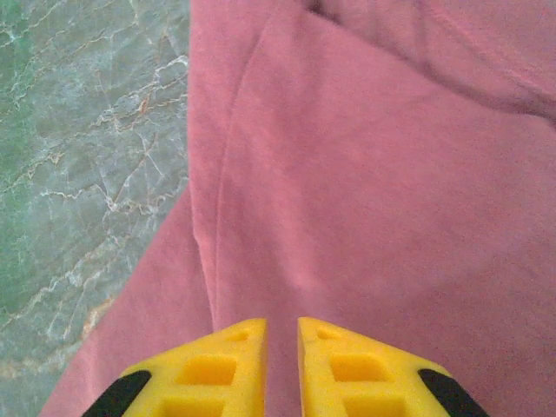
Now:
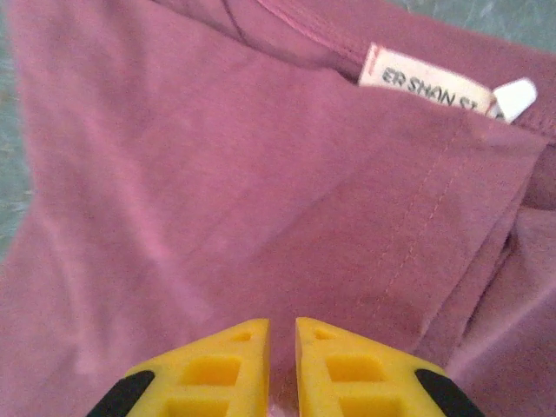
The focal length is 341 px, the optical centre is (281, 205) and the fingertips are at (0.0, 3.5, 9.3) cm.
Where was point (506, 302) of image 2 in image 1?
out of view
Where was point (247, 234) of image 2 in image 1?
[408, 270]
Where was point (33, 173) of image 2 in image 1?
[193, 189]
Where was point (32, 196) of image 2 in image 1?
[188, 211]
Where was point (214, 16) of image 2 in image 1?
[404, 47]
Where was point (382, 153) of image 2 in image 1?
out of view
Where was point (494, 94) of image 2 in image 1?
out of view
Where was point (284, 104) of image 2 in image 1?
[473, 145]
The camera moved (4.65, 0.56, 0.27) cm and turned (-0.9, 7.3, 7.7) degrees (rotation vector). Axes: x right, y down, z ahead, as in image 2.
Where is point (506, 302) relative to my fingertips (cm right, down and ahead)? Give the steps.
Match in image 1: out of view, so can't triangulate
Estimated depth ≈ 9.8 cm
Right of the camera = (x - centre x) × depth / focal length = (506 - 281) × 9.8 / 341 = 6.5 cm
Down from the camera = (y - centre y) × depth / focal length = (302 - 205) × 9.8 / 341 = 2.8 cm
Offset = (right, down, depth) - fingertips = (6.5, 2.8, 9.8) - (0.0, 3.5, 9.3) = (6.5, -0.7, 0.5) cm
Would closing now pinch that exact spot? no
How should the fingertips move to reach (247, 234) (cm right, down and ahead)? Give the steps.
Match in image 1: (408, 270)
Lens distortion: small
Corrected for the turn = (408, 270) rotated by (0.9, -7.3, -7.7) degrees = (367, 248)
Shift in x = 367 - 247 = 120 px
Pixels from centre = 367 - 281 = 86 px
Depth = (focal length × move right - pixels from centre × move ahead) / shift = (341 × 4.65 - 86 × 0.27) / 120 = (1585.65 - 23.22) / 120 = 1562.43 / 120 = 13.0 cm
Right of the camera = (x - centre x) × depth / focal length = (247 - 281) × 13.0 / 341 = -1.3 cm
Down from the camera = (y - centre y) × depth / focal length = (234 - 205) × 13.0 / 341 = 1.1 cm
Offset = (right, down, depth) - fingertips = (-1.3, 1.1, 13.0) - (0.0, 3.5, 9.3) = (-1.3, -2.4, 3.7) cm
Would closing now pinch that exact spot? no
